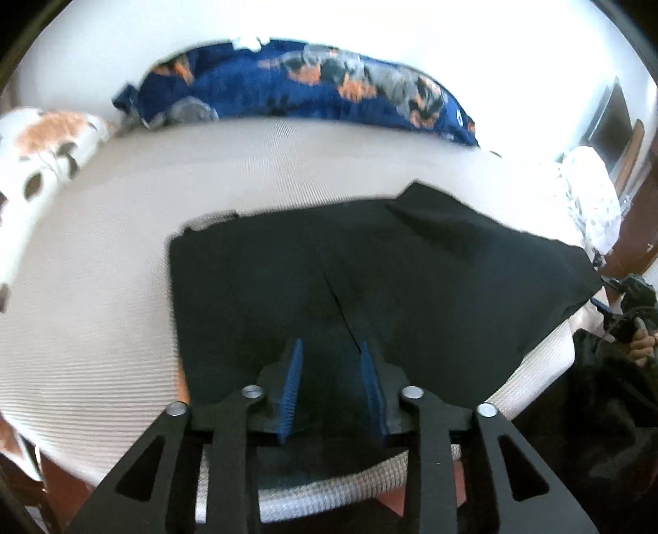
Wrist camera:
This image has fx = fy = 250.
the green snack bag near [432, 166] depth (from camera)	not in this picture
the spot at [283, 100] distance from the blue patterned blanket near [309, 94]	0.046m
